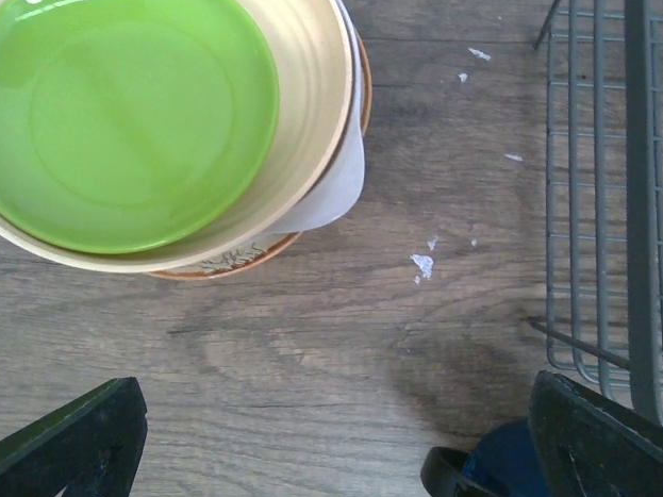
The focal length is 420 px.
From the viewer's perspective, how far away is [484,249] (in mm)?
244

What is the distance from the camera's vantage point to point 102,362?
0.781 feet

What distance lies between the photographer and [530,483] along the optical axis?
0.169 metres

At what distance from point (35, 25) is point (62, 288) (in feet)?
0.466

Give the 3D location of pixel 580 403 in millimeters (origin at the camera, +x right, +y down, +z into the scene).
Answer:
(46, 28, 75)

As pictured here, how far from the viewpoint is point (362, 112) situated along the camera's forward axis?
0.735 feet

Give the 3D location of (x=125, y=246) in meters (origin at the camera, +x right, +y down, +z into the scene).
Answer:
(-0.093, -0.001, 0.187)

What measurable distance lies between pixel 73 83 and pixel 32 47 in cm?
2.6

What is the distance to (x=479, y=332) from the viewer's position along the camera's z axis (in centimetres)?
23.7

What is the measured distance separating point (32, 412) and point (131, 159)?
6.14 inches

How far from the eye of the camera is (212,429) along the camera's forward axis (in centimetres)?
23.2

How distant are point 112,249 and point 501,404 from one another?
21.7 cm

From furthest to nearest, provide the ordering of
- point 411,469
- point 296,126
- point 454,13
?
point 454,13 > point 411,469 > point 296,126

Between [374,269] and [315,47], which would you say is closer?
[315,47]

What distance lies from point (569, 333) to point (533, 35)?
18.7cm

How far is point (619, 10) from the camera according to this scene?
0.265 meters

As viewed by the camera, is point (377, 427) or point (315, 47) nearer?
point (315, 47)

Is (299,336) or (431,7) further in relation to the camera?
(431,7)

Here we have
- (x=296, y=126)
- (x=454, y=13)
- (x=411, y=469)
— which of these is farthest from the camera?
(x=454, y=13)

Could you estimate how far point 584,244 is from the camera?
244 millimetres

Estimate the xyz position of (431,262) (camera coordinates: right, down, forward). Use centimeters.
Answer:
(5.9, 0.8, 24.4)

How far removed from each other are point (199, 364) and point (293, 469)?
0.257ft

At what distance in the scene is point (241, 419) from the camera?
0.762 feet
